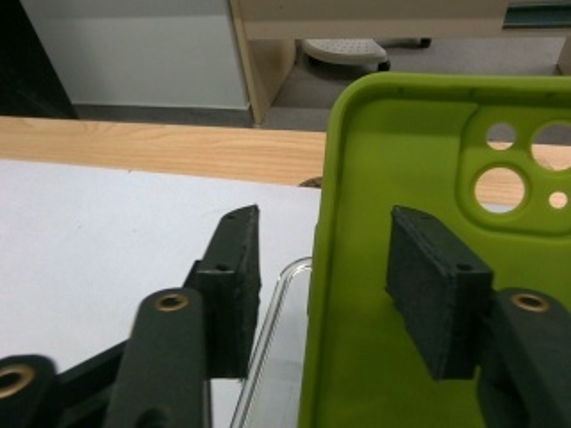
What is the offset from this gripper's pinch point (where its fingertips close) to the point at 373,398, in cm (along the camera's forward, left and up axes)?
(0.0, -1.5, -4.8)

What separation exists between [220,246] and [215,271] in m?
0.01

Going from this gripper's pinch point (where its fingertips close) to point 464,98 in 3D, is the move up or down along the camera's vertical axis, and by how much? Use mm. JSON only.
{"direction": "up", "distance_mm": 37}

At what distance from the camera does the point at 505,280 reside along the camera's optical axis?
10.3 centimetres

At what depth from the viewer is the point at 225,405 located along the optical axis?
164 millimetres

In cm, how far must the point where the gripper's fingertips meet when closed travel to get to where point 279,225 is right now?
12.5

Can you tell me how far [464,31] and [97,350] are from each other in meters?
1.24

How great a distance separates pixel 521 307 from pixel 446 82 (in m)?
0.06

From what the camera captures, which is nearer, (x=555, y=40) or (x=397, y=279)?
(x=397, y=279)

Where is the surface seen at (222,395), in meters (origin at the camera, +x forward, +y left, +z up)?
(0.168, 0.027, -0.078)

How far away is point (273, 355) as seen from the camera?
177 mm

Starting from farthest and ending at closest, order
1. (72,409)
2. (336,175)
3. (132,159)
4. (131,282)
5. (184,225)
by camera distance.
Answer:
(132,159), (184,225), (131,282), (336,175), (72,409)

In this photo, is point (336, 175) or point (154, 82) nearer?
point (336, 175)

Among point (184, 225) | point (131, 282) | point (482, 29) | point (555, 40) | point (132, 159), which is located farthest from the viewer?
point (555, 40)

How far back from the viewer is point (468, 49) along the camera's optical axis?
1.77 metres

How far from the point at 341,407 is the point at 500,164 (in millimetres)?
83

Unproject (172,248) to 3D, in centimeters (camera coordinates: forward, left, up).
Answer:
(23.4, 6.8, -2.1)

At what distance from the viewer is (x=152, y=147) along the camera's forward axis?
357 millimetres

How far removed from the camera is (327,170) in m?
0.11

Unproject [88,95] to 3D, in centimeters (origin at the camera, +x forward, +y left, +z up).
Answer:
(159.1, 80.7, 48.6)

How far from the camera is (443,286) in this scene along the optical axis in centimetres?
6.7

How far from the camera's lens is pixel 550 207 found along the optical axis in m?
0.10

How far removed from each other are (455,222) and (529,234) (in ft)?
0.06

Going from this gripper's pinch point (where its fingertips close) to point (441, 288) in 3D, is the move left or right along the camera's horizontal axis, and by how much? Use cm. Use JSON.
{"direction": "right", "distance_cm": 1.7}

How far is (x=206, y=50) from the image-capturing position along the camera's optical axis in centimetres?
132.2

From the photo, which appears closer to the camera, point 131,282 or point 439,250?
point 439,250

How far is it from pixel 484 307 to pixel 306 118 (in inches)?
58.67
